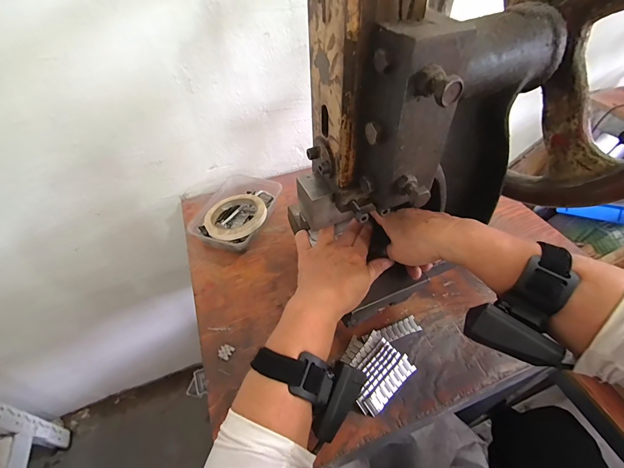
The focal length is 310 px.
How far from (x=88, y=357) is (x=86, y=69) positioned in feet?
2.658

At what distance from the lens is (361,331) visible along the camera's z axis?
420 mm

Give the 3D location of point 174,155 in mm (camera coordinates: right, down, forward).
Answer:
(-255, -146, 579)

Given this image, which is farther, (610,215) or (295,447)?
(610,215)

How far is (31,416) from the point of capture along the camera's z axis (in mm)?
831

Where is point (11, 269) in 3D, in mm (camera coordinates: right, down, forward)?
(-606, 72, 627)

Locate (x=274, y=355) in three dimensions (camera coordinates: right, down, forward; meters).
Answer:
(-0.034, 0.110, 0.283)

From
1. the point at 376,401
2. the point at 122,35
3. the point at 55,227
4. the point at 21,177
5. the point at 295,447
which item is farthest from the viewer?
the point at 55,227

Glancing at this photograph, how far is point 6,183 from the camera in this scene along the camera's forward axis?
506 mm

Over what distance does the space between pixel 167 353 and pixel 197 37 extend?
0.920 m

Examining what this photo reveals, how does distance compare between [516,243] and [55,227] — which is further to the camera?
[55,227]

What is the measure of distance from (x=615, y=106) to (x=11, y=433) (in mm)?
1773

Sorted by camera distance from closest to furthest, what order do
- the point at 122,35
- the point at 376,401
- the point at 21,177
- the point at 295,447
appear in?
the point at 295,447
the point at 376,401
the point at 122,35
the point at 21,177

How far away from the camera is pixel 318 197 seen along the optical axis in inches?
13.05

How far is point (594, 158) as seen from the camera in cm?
32.6

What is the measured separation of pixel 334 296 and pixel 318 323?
33 mm

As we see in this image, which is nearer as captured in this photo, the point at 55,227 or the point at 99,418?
the point at 55,227

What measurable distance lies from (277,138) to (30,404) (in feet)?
3.201

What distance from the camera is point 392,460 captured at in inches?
30.20

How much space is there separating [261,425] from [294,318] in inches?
3.55

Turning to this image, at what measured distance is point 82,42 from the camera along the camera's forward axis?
0.422m

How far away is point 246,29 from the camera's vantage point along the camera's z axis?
1.596ft

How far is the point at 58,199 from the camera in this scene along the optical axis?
549mm
